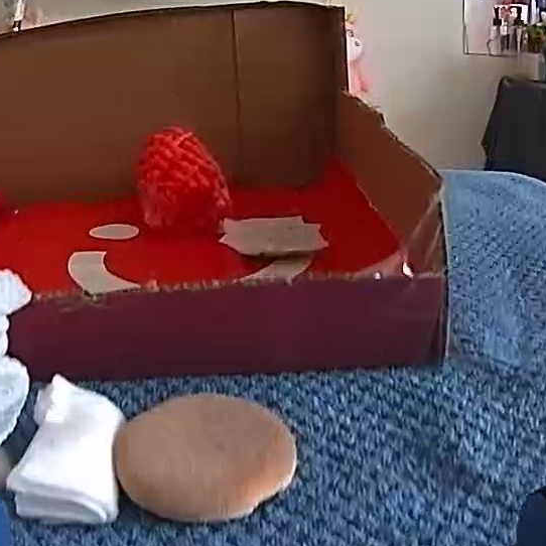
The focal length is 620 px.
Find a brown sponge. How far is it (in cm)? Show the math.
Pixel: (200, 458)
Endpoints: (114, 458), (296, 458)
Apparent size = 296 − 114 = 182 px
True size ≈ 5.4 cm
Distance = focal length × true size / apparent size = 620 × 5.4 / 182 = 18.4 cm
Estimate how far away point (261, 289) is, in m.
0.20
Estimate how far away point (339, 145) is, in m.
0.42
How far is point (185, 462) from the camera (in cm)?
17.4
